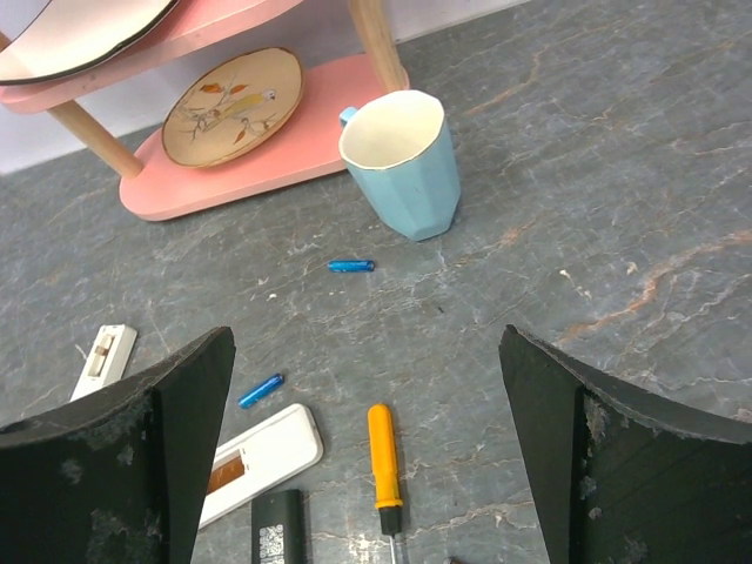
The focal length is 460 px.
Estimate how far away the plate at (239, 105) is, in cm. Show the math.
True span: about 19.2 cm
Opposite edges: (164, 151), (301, 66)
Apparent span = sqrt((301 - 164)^2 + (151 - 66)^2) = 161 px
Distance = focal length * true span / apparent span = 460 * 19.2 / 161 = 54.9 cm
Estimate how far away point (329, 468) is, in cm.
34.8
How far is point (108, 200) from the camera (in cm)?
64.3
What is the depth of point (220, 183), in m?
0.52
